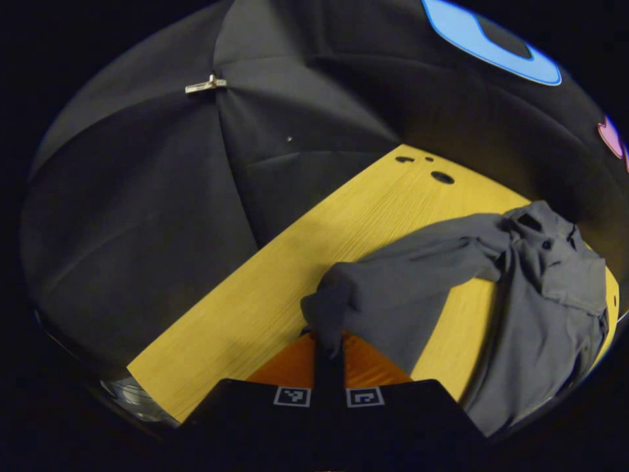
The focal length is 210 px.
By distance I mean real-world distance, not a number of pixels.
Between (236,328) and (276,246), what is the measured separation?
125 mm

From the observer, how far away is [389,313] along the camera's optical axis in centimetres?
17.0

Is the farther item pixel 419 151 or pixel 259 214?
pixel 259 214

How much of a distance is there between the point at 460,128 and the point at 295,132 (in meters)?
0.423

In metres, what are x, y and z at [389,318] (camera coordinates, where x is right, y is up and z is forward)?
(0.066, -0.085, 0.166)

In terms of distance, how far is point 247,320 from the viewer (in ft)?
0.590

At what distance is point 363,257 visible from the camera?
0.786 ft

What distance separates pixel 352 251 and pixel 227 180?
43.9 cm

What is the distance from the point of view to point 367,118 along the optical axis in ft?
1.553

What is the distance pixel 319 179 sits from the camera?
61.9cm

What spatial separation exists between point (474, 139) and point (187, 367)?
66.3 cm

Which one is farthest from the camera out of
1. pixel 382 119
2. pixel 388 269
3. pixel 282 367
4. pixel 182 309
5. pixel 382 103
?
pixel 182 309

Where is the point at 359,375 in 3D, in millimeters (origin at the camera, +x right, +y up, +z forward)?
(20, -76, 78)

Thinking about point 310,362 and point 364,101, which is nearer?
point 310,362

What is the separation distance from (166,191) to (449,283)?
59.6 centimetres

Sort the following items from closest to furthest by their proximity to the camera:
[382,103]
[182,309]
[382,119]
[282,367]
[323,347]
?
[282,367] < [323,347] < [382,103] < [382,119] < [182,309]

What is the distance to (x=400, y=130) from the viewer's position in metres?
0.467

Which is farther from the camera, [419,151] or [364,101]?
[419,151]

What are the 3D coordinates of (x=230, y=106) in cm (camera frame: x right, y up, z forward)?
(-22.2, 37.5, 41.1)

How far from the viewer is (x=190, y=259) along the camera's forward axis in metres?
0.541

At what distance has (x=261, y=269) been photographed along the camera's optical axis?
0.754 ft

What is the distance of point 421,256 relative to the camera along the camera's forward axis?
208 mm

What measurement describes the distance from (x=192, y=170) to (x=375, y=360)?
0.562 metres
